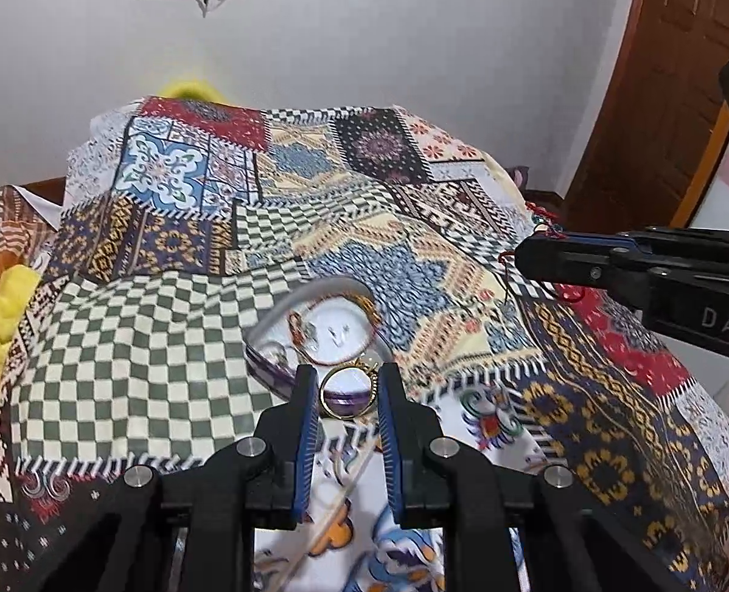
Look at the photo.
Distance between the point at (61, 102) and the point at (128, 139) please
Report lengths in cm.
99 cm.
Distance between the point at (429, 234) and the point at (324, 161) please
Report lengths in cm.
35 cm.
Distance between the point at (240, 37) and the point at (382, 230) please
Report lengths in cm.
111 cm.
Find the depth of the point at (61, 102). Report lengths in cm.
87 cm.
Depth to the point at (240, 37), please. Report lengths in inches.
40 in.
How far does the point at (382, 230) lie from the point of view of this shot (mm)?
401 mm.
